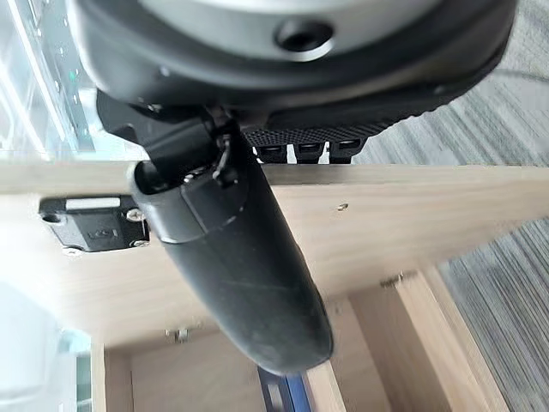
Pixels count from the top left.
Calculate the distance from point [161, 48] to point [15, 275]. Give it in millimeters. 168 mm.
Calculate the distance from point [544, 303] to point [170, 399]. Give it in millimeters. 811 mm.
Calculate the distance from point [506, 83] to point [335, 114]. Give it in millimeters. 777 mm.
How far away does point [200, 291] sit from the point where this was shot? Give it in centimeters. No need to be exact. 7 cm.
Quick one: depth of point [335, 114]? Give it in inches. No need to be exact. 2 in.
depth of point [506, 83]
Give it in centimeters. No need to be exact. 58 cm.
